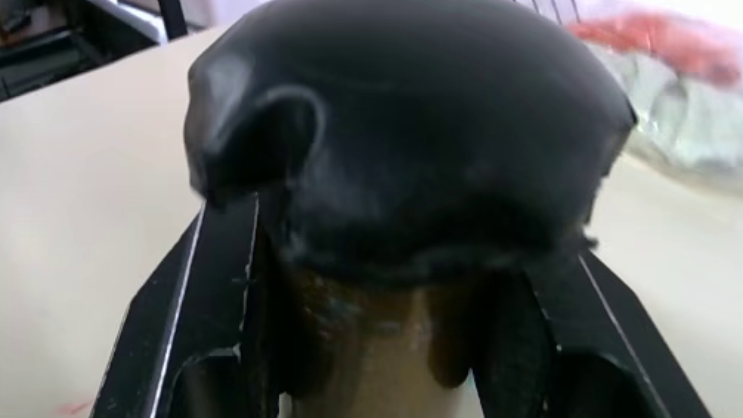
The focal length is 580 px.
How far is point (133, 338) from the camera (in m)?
0.06
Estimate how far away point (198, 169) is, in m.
0.06
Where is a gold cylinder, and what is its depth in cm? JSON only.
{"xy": [380, 356], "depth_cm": 6.6}
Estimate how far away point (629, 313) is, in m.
0.07
